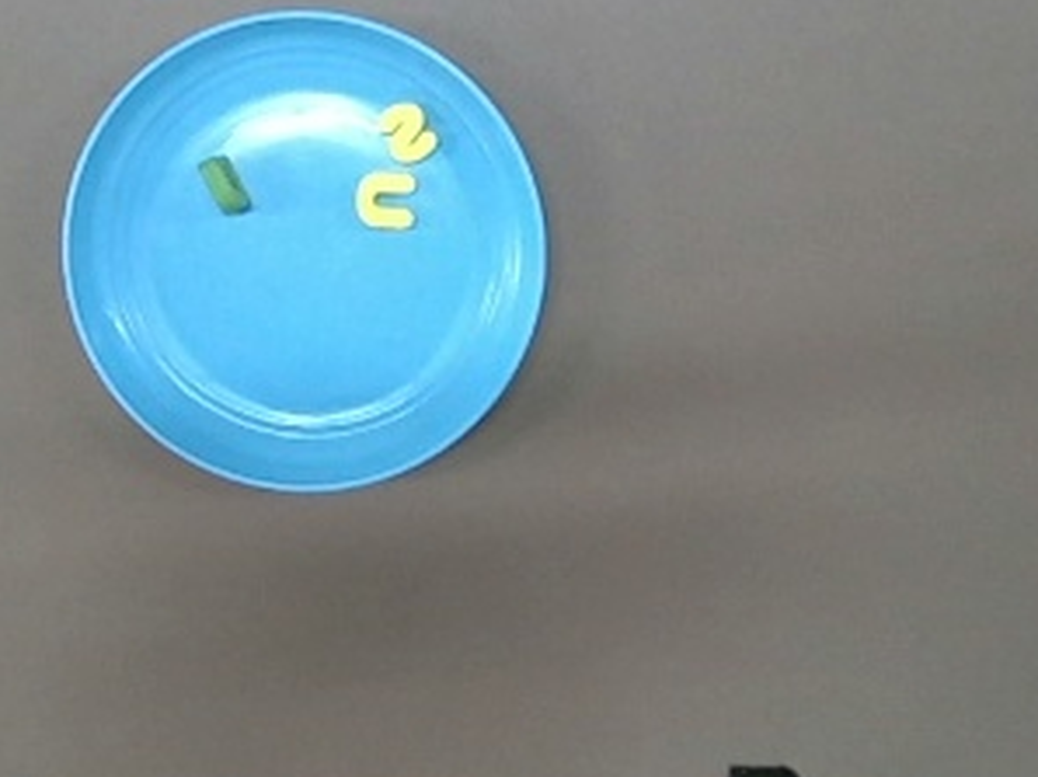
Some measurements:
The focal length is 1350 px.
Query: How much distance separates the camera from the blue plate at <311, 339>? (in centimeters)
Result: Somewhere near 57.1cm.
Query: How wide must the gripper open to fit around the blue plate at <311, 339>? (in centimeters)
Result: Something like 19.6cm.
